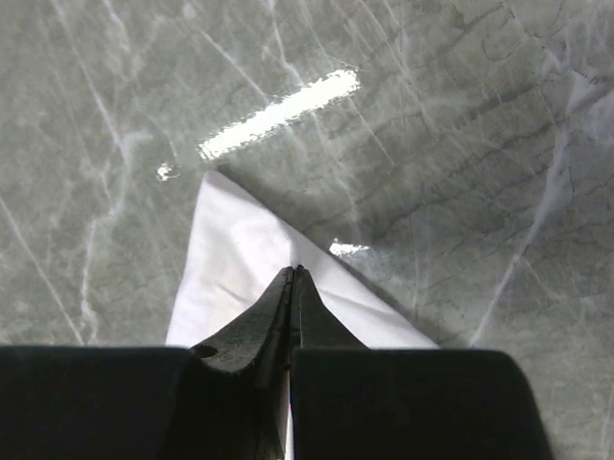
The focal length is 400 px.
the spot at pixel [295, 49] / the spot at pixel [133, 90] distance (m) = 0.076
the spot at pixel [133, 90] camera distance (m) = 0.166
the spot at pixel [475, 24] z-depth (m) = 0.109
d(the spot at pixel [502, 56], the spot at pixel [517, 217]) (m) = 0.049
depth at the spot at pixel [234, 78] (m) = 0.145
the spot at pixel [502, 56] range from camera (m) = 0.110
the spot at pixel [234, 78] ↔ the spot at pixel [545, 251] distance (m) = 0.122
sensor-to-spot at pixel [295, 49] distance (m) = 0.132
